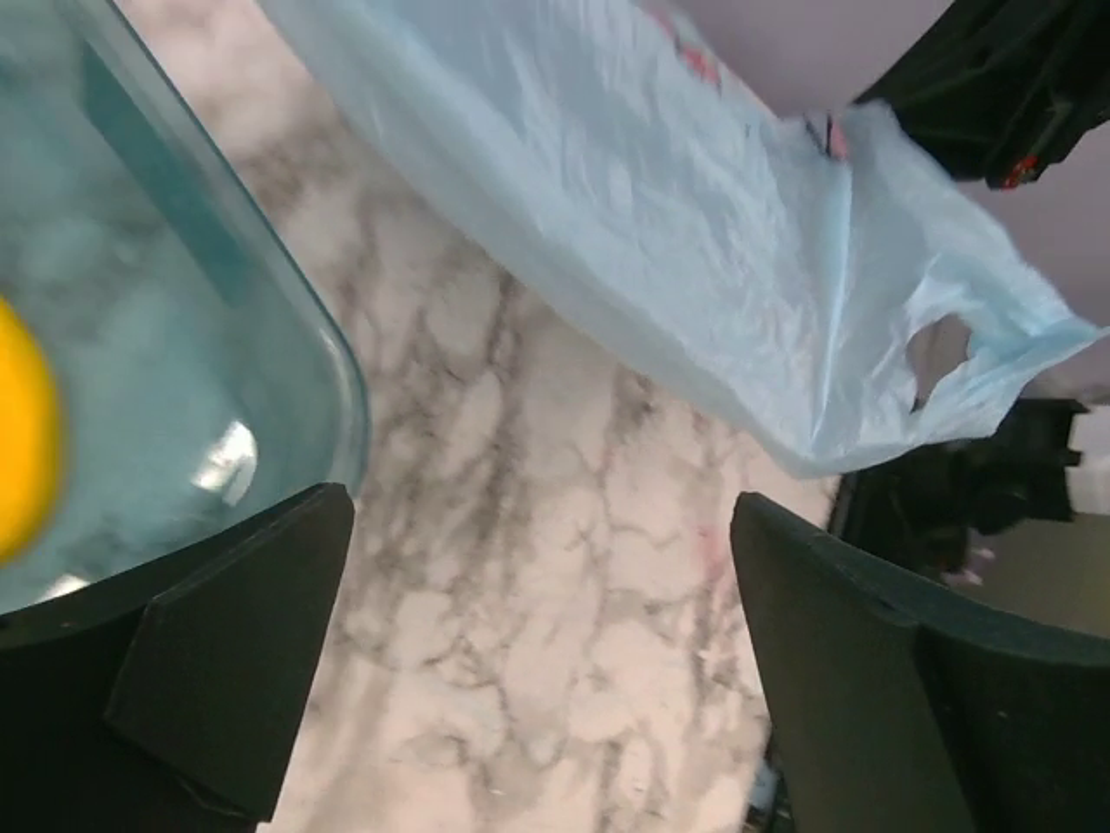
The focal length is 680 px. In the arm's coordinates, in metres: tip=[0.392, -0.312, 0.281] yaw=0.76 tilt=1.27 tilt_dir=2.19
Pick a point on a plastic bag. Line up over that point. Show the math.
Plastic bag: at (753, 269)
Where the gripper would land: (348, 610)
Gap right in the picture ≈ 0.106 m
Gap up in the picture ≈ 0.113 m
Picture right, in the arm's axes = (cos(yaw), sin(yaw)) = (cos(0.76), sin(0.76)) = (0.725, 0.689)
Picture up, in the arm's axes = (-sin(yaw), cos(yaw)) = (-0.689, 0.725)
Move = gap right × picture right + gap up × picture up = 0.106 × (0.725, 0.689) + 0.113 × (-0.689, 0.725) = (-0.001, 0.155) m
Goal = tip + move = (0.392, -0.312) + (-0.001, 0.155) = (0.391, -0.157) m
Length of the move = √((-0.001)² + 0.155²) = 0.155 m
Lined up already (within 0.02 m)? 0.155 ≥ 0.02, so no
